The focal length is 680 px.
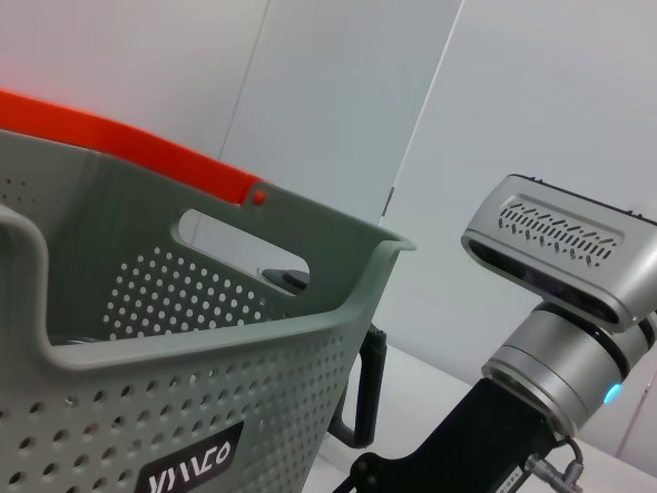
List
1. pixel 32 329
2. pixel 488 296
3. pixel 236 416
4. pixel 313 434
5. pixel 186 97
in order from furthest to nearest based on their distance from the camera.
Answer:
pixel 488 296 > pixel 186 97 > pixel 313 434 > pixel 236 416 > pixel 32 329

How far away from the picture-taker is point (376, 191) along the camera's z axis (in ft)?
3.045

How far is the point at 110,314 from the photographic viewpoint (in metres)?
0.486

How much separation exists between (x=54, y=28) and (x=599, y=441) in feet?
2.526

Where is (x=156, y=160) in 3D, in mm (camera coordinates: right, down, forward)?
(-121, -60, 479)

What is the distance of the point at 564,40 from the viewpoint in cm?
86.9

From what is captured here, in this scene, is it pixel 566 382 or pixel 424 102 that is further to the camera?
pixel 424 102

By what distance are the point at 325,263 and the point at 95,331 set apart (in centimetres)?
18.2

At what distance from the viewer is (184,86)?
0.544m

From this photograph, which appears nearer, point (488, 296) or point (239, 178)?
point (239, 178)

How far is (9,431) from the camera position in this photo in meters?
0.169

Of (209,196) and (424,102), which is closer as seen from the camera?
(209,196)

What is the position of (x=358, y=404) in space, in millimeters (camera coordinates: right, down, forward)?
(23, 122, 522)

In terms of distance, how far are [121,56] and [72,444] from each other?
1.172ft

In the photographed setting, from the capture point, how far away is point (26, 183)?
438 mm

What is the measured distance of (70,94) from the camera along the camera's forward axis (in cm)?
45.7

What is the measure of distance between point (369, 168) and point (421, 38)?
179 mm

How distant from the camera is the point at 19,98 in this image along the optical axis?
0.419m

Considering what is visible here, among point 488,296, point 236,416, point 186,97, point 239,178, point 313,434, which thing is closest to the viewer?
point 236,416

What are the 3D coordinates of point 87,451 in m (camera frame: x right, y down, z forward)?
(-0.069, 0.058, 0.195)

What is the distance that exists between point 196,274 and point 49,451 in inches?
11.48

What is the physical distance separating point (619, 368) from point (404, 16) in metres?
0.616

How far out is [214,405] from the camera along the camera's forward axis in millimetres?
243
